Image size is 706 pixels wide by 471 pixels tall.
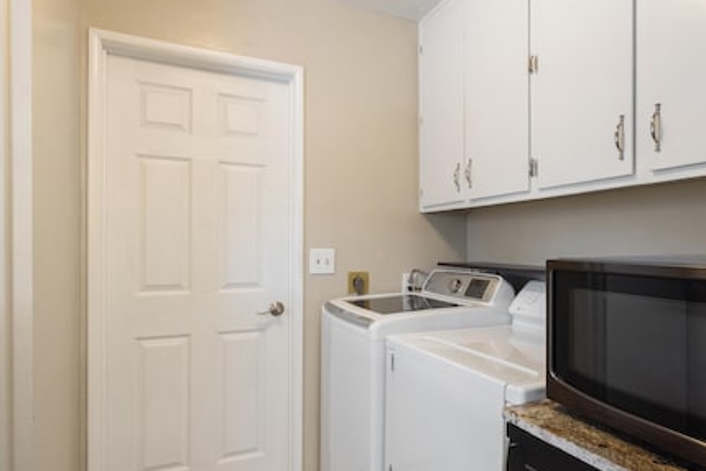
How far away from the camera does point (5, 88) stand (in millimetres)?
1290

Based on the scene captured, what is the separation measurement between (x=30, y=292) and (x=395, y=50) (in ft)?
6.31

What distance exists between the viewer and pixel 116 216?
204cm

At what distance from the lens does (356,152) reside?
2317 millimetres

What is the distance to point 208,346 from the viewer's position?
7.02 ft

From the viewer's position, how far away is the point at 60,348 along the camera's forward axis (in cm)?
164

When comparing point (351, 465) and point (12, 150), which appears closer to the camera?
point (12, 150)

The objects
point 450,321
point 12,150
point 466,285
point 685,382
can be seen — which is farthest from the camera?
point 466,285

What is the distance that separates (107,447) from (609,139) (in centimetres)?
227

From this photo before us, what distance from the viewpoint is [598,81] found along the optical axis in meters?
1.26

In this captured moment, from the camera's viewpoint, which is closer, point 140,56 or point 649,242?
point 649,242

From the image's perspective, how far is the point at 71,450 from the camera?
1.80 meters

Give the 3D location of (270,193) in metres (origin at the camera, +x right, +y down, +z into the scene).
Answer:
(-0.38, -0.20, 2.24)

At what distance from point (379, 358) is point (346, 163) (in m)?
1.11

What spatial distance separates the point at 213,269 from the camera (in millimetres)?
2157

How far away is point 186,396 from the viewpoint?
2113mm

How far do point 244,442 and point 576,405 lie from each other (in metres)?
1.76

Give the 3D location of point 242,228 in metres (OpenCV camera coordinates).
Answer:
(-0.50, -0.03, 2.20)

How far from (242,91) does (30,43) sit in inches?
38.1

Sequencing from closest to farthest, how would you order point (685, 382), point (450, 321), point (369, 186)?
point (685, 382), point (450, 321), point (369, 186)

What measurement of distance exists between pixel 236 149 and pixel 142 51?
52cm

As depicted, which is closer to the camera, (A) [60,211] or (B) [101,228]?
(A) [60,211]

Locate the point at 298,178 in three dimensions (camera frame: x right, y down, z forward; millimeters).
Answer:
(-245, -273, 2220)
